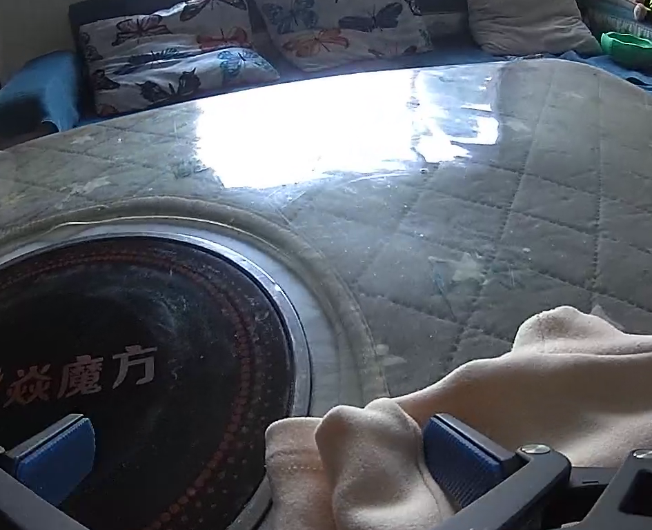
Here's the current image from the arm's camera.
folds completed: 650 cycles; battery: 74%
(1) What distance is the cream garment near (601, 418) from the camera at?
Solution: about 0.150 m
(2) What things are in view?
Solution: A table, a round black plate with Chinese characters, a cream cloth, gripper fingers, a blue sofa, cushions and a green bowl.
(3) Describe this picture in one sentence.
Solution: A gripper with blue pads is at a cream cloth on a quilted-look table with a round black plate set into it, and a sofa with cushions is behind.
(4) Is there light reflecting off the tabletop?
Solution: Yes, a bright glare.
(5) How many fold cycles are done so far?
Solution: 650 fold cycles have been completed.
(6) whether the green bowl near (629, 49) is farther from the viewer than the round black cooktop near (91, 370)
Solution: yes
